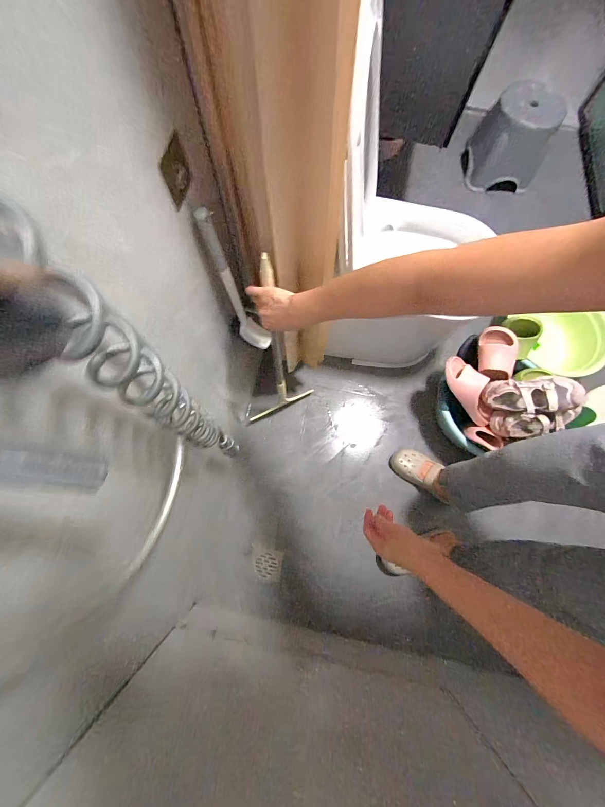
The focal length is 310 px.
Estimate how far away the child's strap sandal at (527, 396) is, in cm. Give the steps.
Edges: (480, 397), (586, 394)
Real size ≈ 29.9 cm
Size in the image = √((586 - 480)² + (397 - 394)²) = 106 px
Distance from the camera = focal length × real size / size in the image = 310 × 29.9 / 106 = 87.4 cm
